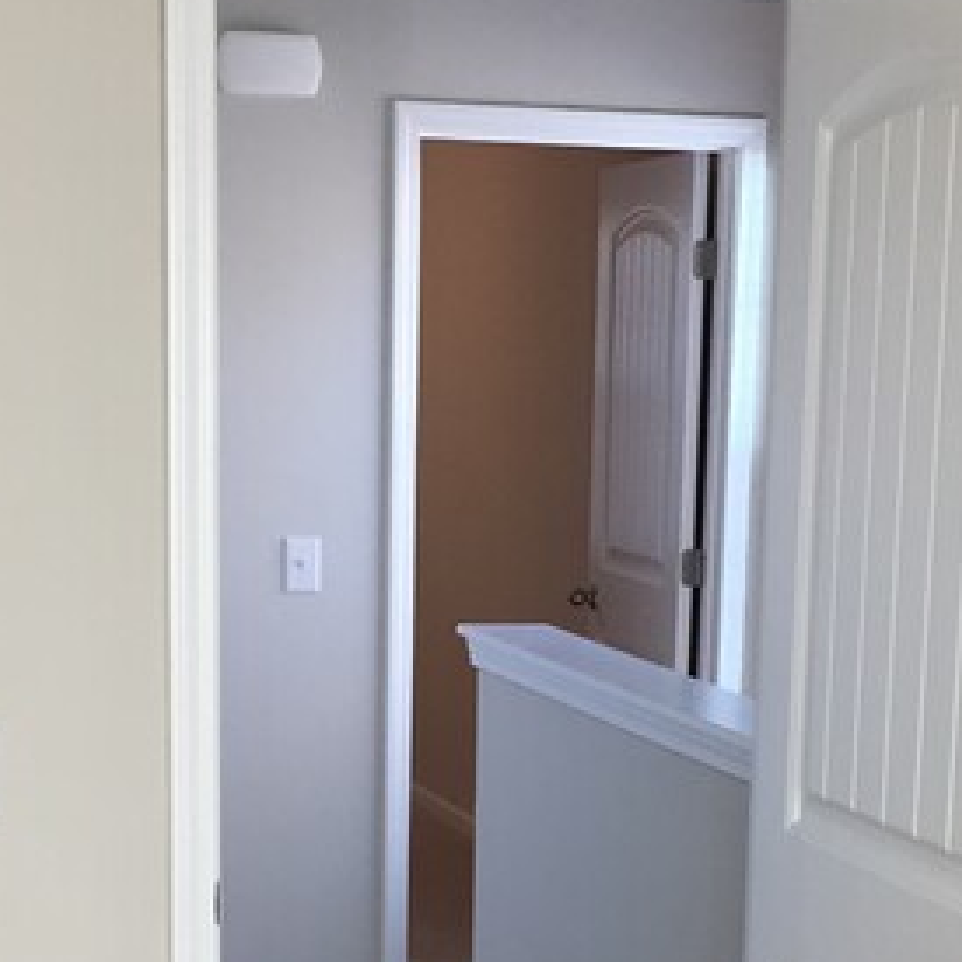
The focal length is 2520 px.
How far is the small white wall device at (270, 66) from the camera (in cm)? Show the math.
Edges: (216, 66), (324, 66)
Actual span ≈ 21.2 cm
Span in the image = 324 - 216 = 108 px
Distance = focal length × actual span / span in the image = 2520 × 21.2 / 108 = 494.7 cm
